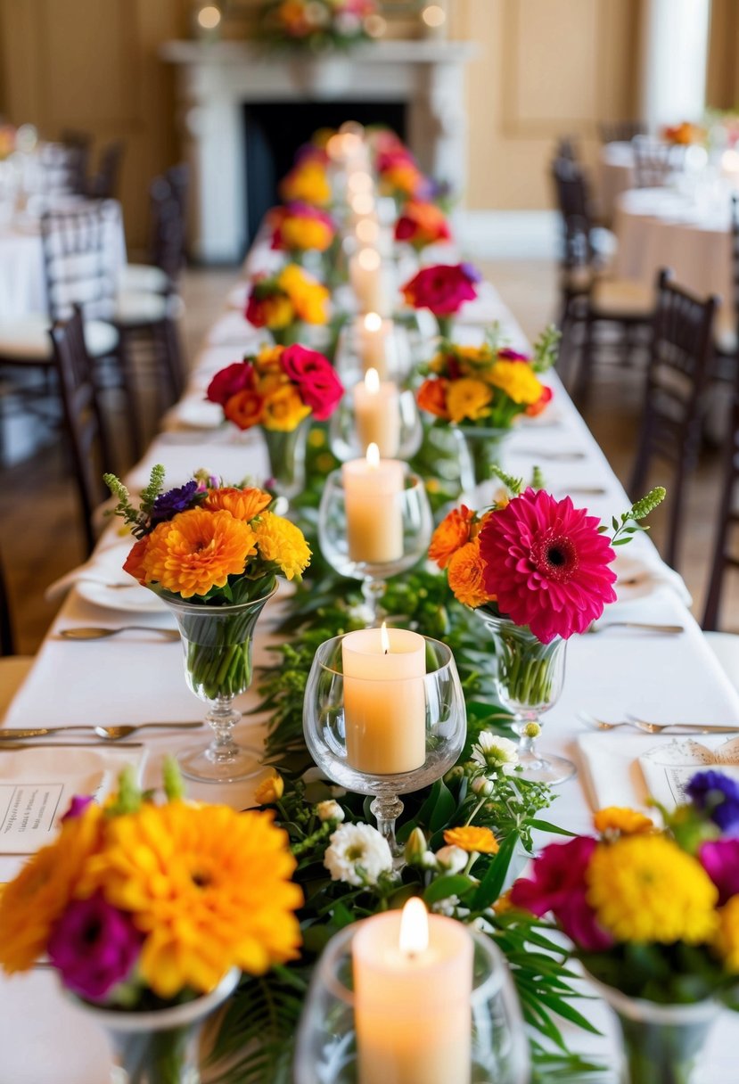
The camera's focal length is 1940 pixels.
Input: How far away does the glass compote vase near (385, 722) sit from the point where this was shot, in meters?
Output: The glass compote vase near (385, 722) appears at a camera distance of 1.673 meters.
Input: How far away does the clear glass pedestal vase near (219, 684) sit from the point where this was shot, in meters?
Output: The clear glass pedestal vase near (219, 684) appears at a camera distance of 1.890 meters.
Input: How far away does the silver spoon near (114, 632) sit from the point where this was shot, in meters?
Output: The silver spoon near (114, 632) appears at a camera distance of 2.241 meters.
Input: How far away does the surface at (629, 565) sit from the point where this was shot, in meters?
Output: The surface at (629, 565) appears at a camera distance of 2.341 meters.
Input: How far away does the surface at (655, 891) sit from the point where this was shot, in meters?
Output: The surface at (655, 891) appears at a camera distance of 1.326 meters.
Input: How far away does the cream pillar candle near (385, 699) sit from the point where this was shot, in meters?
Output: The cream pillar candle near (385, 699) appears at a camera distance of 1.671 meters.
